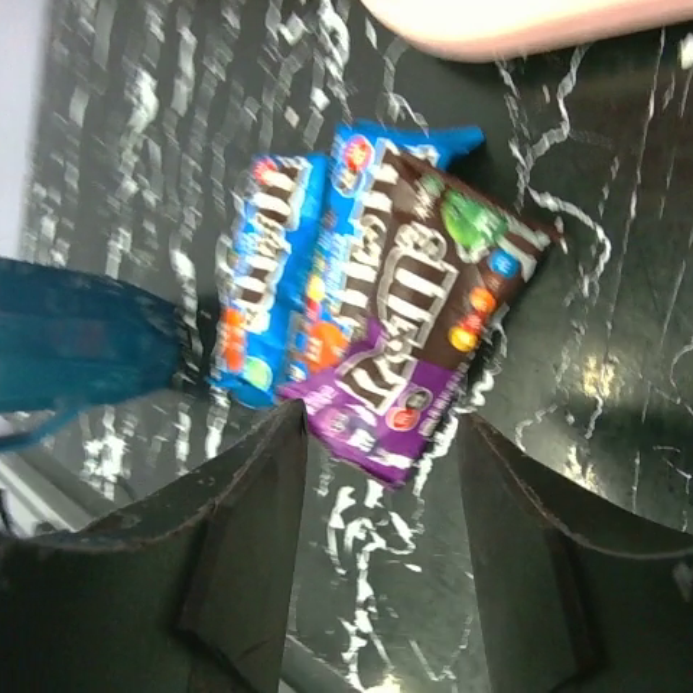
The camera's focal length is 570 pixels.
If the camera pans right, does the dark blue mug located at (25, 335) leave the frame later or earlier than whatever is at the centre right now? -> Earlier.
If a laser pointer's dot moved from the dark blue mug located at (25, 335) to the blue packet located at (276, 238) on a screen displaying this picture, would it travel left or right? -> Right.
